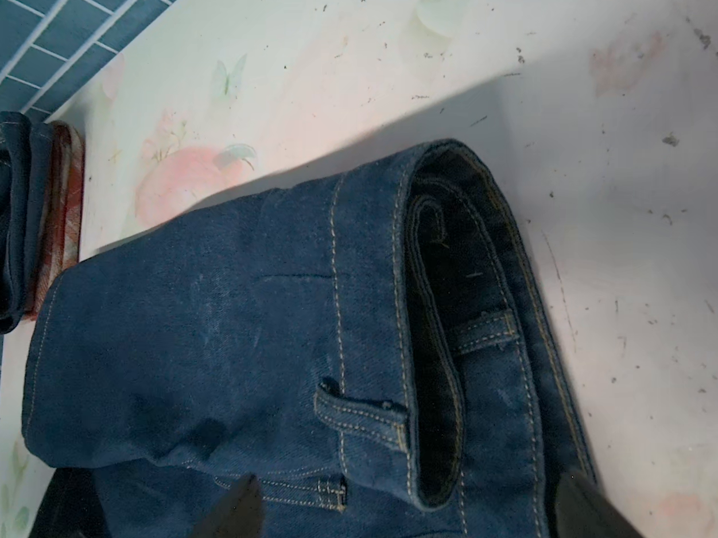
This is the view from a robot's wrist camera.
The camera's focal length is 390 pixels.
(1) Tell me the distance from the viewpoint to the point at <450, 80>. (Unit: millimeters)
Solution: I'd estimate 204 mm.
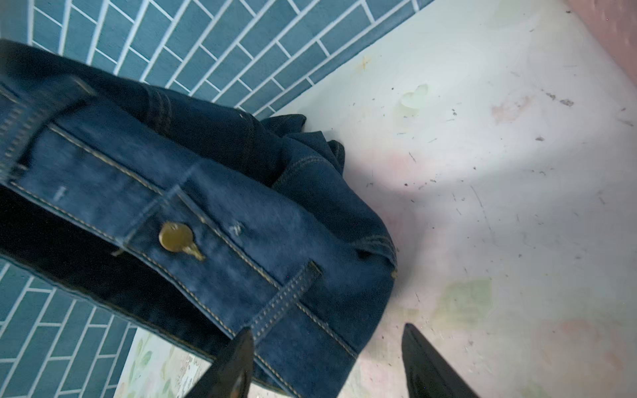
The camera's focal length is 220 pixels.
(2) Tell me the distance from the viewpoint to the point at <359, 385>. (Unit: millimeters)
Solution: I'd estimate 198 mm.
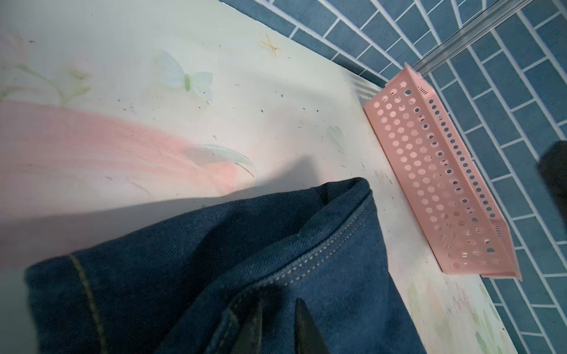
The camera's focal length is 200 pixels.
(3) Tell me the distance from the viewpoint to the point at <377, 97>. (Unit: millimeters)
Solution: I'd estimate 355 mm.
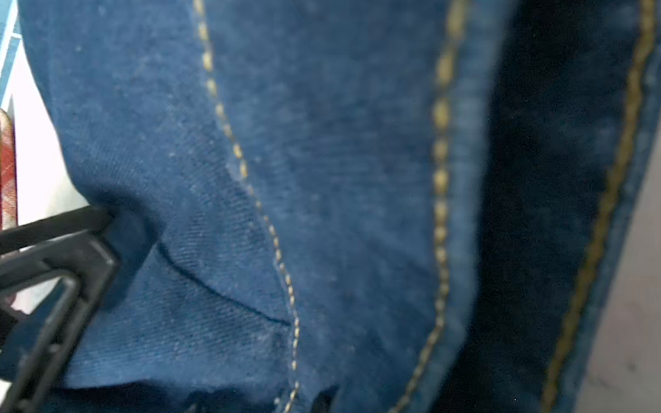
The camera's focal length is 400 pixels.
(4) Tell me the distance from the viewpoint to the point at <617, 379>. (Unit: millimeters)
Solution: I'd estimate 73 mm.
